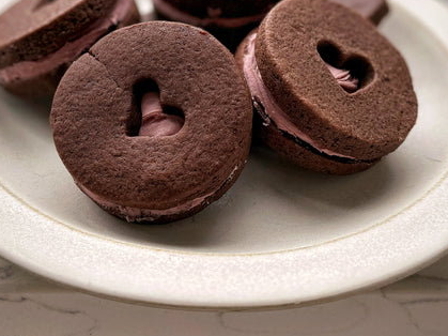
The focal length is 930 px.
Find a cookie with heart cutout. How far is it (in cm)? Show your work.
Location: (153, 122)
Opposite edges: (87, 195), (221, 45)
Span in the image = √((221 - 87)² + (195 - 45)²) = 201 px
Real span ≈ 5.8 cm
Distance = focal length × real span / span in the image = 930 × 5.8 / 201 = 26.8 cm
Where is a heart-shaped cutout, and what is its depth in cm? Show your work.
Location: (346, 66)
Opposite edges: (318, 43), (369, 84)
Span in the image = √((369 - 318)² + (84 - 43)²) = 65 px
Real span ≈ 2.0 cm
Distance = focal length × real span / span in the image = 930 × 2.0 / 65 = 28.6 cm
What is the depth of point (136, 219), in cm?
26.7
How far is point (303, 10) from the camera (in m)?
0.292
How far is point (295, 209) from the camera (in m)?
0.281
